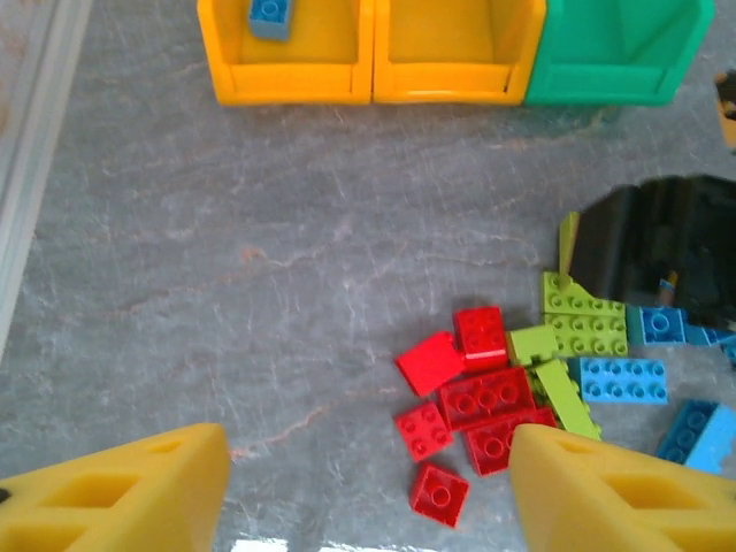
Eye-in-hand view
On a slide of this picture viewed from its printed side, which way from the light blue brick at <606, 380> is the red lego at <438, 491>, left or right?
left
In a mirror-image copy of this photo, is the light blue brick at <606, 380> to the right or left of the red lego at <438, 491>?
left
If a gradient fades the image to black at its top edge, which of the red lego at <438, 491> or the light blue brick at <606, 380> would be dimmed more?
the light blue brick
